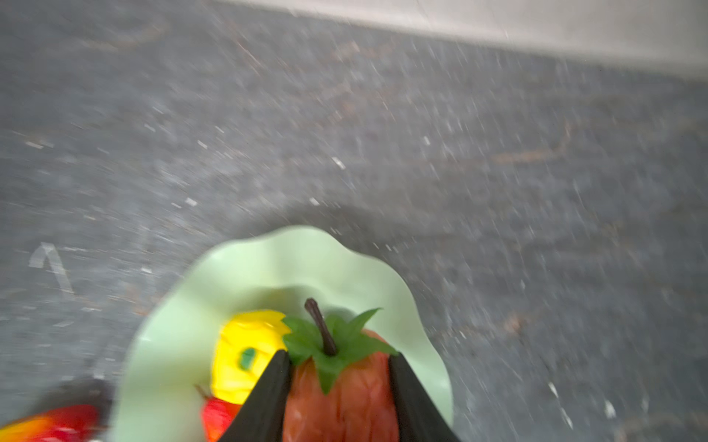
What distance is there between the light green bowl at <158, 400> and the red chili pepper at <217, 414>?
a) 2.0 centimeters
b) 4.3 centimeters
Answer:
b) 4.3 centimeters
